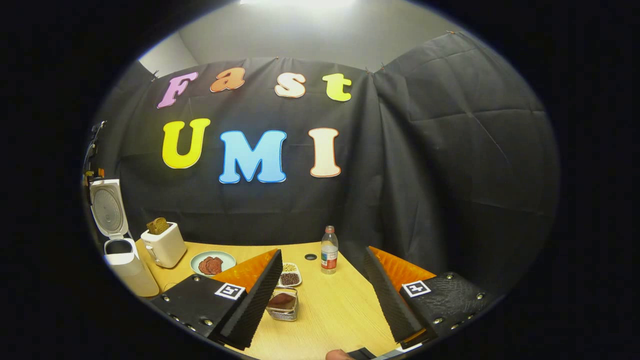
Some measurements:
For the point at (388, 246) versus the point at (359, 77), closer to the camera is the point at (388, 246).
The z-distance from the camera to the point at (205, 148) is 26.1 in.
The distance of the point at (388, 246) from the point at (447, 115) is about 31.5 in.
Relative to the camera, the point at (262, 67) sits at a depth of 30.1 in.
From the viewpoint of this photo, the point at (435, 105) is 22.2 in away.
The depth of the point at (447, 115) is 19.9 in.
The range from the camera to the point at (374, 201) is 32.1 in.
